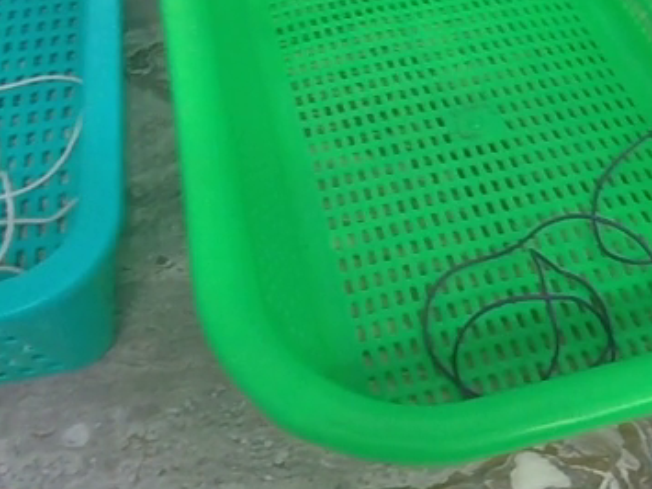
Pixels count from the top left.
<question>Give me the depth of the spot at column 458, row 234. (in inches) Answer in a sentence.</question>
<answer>The spot at column 458, row 234 is at a depth of 12.7 in.</answer>
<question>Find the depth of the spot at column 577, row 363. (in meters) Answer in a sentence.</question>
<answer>Seen from the camera, the spot at column 577, row 363 lies at a depth of 0.282 m.</answer>
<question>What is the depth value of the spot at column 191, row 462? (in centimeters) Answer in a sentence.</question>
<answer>The spot at column 191, row 462 appears at a camera distance of 27.8 cm.</answer>
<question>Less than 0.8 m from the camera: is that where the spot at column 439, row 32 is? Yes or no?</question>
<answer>yes</answer>
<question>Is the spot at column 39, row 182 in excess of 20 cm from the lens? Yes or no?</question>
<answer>yes</answer>
